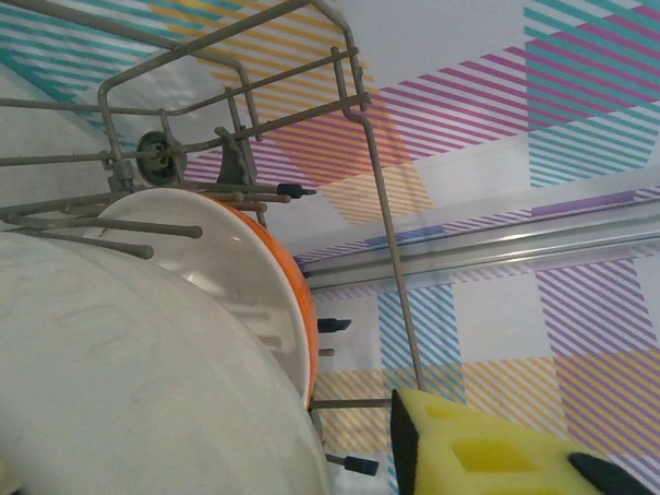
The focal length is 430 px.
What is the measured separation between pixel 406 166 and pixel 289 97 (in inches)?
4.89

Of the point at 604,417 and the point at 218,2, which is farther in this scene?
the point at 604,417

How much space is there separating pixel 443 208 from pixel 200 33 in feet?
0.908

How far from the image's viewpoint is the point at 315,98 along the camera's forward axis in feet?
0.920

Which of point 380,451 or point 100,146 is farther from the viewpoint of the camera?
point 380,451

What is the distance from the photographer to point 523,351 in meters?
0.437

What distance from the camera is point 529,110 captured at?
298 millimetres

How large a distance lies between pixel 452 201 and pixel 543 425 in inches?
9.05

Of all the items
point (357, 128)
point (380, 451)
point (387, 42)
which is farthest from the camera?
point (380, 451)

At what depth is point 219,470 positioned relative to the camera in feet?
0.202

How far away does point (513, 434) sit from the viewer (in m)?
0.070

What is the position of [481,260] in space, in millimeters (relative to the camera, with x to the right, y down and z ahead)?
(164, 14, 467)

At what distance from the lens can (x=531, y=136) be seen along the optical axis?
1.061ft

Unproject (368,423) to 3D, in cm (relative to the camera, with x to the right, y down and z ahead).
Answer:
(4.2, 19.4, 47.3)

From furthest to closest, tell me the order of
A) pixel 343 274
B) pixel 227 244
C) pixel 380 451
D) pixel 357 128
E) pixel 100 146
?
pixel 343 274, pixel 380 451, pixel 357 128, pixel 100 146, pixel 227 244

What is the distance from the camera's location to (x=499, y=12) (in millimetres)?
228

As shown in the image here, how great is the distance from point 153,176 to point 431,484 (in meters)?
0.257

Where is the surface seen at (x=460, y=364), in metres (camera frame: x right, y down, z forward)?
(0.139, 0.124, 0.457)

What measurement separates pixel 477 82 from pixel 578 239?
24.2 centimetres

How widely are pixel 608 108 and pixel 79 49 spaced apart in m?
0.338

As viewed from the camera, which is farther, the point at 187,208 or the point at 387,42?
the point at 387,42

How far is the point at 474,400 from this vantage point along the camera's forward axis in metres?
0.440

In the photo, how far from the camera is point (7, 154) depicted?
211 millimetres
